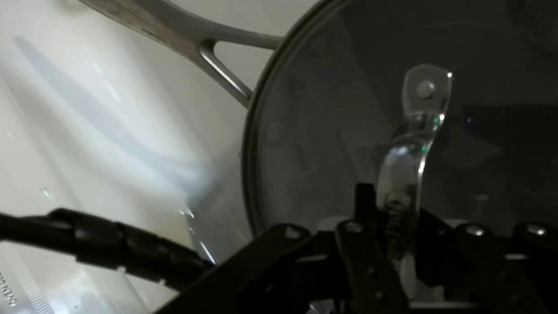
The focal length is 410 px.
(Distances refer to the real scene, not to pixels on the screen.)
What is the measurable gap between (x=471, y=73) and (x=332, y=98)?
6.2cm

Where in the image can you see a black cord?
(131, 252)

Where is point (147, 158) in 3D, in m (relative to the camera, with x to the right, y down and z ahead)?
(-0.105, 0.002, 0.341)

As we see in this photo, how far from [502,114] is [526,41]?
0.031m

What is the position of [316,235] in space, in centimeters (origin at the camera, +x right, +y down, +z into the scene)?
(1.1, 2.3, 12.2)

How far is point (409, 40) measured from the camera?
180 millimetres

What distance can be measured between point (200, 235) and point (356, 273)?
253 mm

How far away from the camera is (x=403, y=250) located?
0.131 m

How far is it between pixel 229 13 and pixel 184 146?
0.113 metres

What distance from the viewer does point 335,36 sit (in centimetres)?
18.9

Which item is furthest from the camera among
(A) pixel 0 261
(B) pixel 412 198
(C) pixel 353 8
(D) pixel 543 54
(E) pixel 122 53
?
(E) pixel 122 53

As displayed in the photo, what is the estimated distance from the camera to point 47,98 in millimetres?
322

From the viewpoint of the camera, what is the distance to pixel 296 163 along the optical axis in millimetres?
214

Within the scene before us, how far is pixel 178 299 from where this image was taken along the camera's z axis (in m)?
0.096

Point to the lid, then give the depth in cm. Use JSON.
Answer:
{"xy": [490, 90], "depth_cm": 17.4}

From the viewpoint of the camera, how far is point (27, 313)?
201 millimetres

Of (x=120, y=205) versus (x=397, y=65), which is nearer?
(x=397, y=65)

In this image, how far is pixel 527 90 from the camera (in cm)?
16.9

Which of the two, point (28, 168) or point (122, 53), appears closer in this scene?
point (28, 168)
